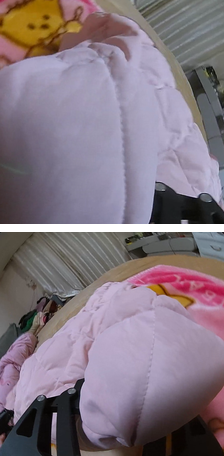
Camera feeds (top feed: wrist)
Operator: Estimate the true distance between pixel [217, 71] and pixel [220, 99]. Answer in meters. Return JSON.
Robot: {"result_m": 0.742}
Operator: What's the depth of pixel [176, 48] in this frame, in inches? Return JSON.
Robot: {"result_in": 93.9}
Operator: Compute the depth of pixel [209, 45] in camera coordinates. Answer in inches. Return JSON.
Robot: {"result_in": 85.8}
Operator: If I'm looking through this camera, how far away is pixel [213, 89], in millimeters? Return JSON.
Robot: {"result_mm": 2032}
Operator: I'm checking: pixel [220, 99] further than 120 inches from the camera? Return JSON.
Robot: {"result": false}
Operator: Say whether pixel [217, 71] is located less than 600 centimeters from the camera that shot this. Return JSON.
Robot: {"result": true}
